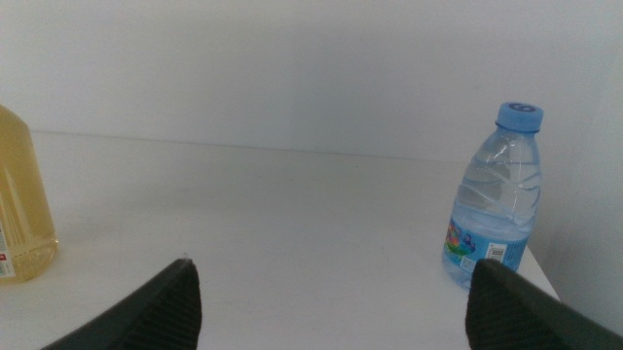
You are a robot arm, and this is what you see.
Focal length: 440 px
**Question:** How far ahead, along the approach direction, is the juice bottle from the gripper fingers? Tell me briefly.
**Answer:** Something like 22.3cm.

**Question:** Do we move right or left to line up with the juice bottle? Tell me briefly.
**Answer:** Left, that's it.

